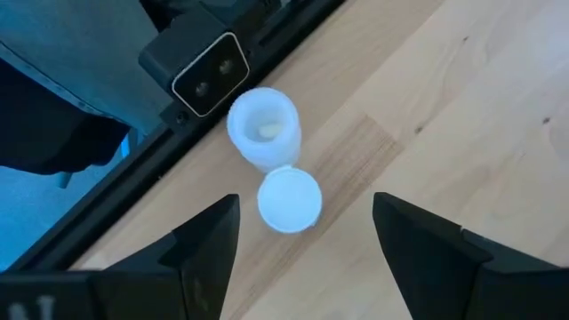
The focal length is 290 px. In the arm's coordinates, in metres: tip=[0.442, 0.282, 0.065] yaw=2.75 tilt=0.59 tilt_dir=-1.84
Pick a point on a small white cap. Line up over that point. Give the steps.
Small white cap: pixel (289, 196)
Going straight down, the gripper lands at: (312, 207)
Error right in the image ≈ -0.009 m
Error up in the image ≈ 0.004 m
Image right, in the arm's axes = (cos(yaw), sin(yaw)) = (cos(2.75), sin(2.75)) = (-0.924, 0.382)
Image up, in the arm's axes = (-sin(yaw), cos(yaw)) = (-0.382, -0.924)
Move = error right · image right + error up · image up = -0.009 · (-0.924, 0.382) + 0.004 · (-0.382, -0.924) = (0.007, -0.007) m
New position = tip + move = (0.442, 0.282) + (0.007, -0.007) = (0.449, 0.275) m
Distance to move = √(0.007² + (-0.007)²) = 0.010 m
Lined up before moving (within 0.02 m)? 0.010 < 0.02, so yes
